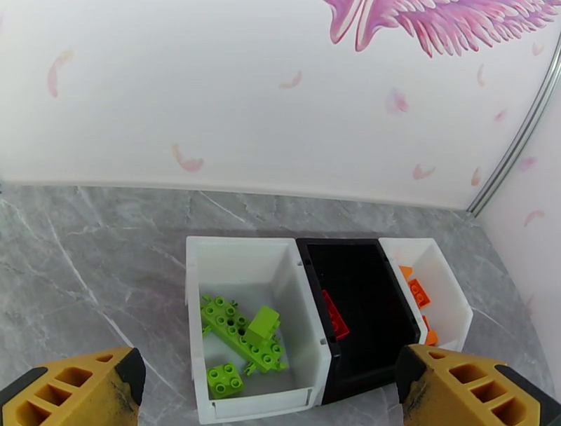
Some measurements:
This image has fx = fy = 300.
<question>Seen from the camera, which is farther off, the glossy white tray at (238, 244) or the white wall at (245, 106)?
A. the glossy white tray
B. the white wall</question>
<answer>B</answer>
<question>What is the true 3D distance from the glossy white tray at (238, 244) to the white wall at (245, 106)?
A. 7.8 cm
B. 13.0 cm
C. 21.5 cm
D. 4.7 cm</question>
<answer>C</answer>
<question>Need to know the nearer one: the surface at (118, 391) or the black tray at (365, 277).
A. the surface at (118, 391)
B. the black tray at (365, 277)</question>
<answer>A</answer>
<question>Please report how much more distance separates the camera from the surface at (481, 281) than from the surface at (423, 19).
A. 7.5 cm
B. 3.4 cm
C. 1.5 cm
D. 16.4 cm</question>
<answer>D</answer>
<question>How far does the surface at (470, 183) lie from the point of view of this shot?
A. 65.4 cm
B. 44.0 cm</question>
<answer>A</answer>
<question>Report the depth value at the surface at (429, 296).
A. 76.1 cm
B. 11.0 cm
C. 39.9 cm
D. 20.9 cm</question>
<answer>C</answer>
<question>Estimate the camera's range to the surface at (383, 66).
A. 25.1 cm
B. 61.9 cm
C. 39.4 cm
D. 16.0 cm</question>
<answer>C</answer>
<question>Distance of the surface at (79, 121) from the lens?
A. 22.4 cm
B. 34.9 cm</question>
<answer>B</answer>
